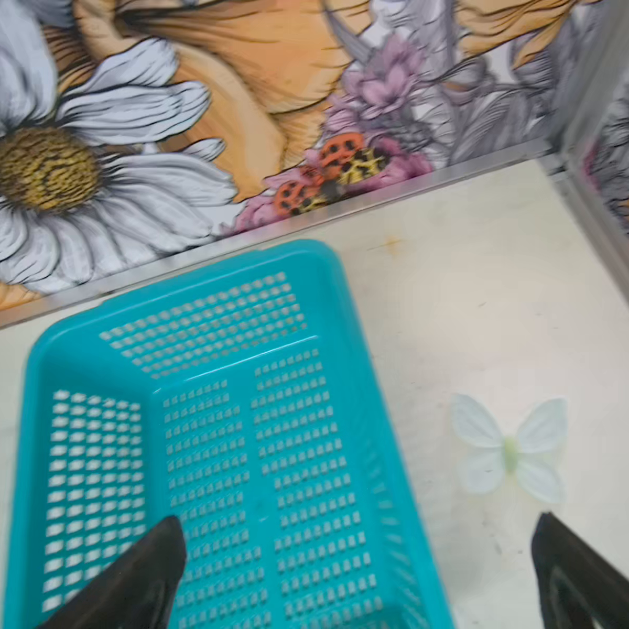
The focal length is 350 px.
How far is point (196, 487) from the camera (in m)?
0.34
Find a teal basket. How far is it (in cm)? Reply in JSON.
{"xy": [204, 407], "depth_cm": 36.5}
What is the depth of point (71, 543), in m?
0.26
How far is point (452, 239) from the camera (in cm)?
40.2
